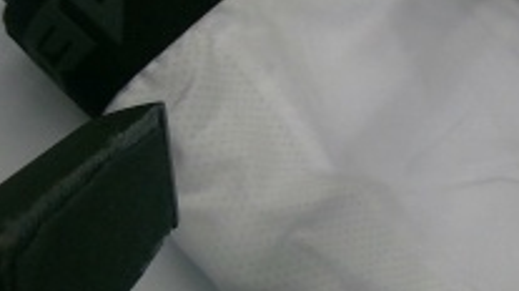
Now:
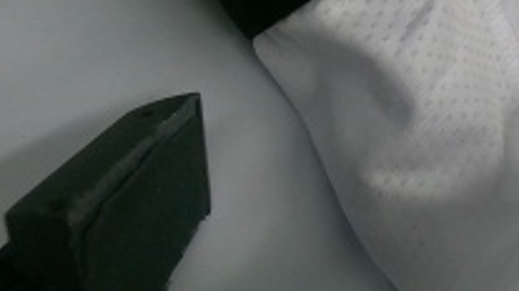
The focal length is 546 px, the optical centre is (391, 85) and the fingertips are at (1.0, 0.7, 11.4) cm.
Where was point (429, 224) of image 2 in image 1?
[213, 226]
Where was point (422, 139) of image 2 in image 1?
[193, 170]
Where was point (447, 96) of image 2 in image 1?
[206, 141]
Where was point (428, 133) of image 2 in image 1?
[196, 166]
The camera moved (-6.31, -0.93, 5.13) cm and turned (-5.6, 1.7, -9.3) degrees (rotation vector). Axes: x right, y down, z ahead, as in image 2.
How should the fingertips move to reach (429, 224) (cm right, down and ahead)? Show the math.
Same point in image 1: (213, 226)
Lens distortion: small
Corrected for the turn = (213, 226) rotated by (5.6, -1.7, 9.3) degrees = (182, 140)
Disparity in x = 182 − 429 = -247 px
Pixels from centre = 182 − 391 = -209 px
Depth = (focal length × move right − pixels from centre × move ahead) ÷ disparity = (546 × (-6.31) − (-209) × 5.13) ÷ (-247) = (-3445.26 − (-1072.17)) ÷ (-247) = -2373.09 ÷ (-247) = 9.6 cm
Right of the camera = (x − centre x) × depth ÷ focal length = (429 − 391) × 9.6 ÷ 546 = 0.7 cm
Down from the camera = (y − centre y) × depth ÷ focal length = (224 − 85) × 9.6 ÷ 546 = 2.4 cm
Offset = (right, down, depth) − fingertips = (0.7, 2.4, 9.6) − (1.0, 0.7, 11.4) = (-0.3, 1.7, -1.8) cm
Would closing now pinch that exact spot? maybe
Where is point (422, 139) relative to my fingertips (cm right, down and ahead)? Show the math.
Same point in image 1: (193, 170)
Lens distortion: small
Corrected for the turn = (193, 170) rotated by (5.6, -1.7, 9.3) degrees = (169, 82)
Disparity in x = 169 − 422 = -253 px
Pixels from centre = 169 − 391 = -222 px
Depth = (focal length × move right − pixels from centre × move ahead) ÷ disparity = (546 × (-6.31) − (-222) × 5.13) ÷ (-253) = (-3445.26 − (-1138.86)) ÷ (-253) = -2306.4 ÷ (-253) = 9.1 cm
Right of the camera = (x − centre x) × depth ÷ focal length = (422 − 391) × 9.1 ÷ 546 = 0.5 cm
Down from the camera = (y − centre y) × depth ÷ focal length = (139 − 85) × 9.1 ÷ 546 = 0.9 cm
Offset = (right, down, depth) − fingertips = (0.5, 0.9, 9.1) − (1.0, 0.7, 11.4) = (-0.5, 0.2, -2.3) cm
Would closing now pinch that exact spot? yes
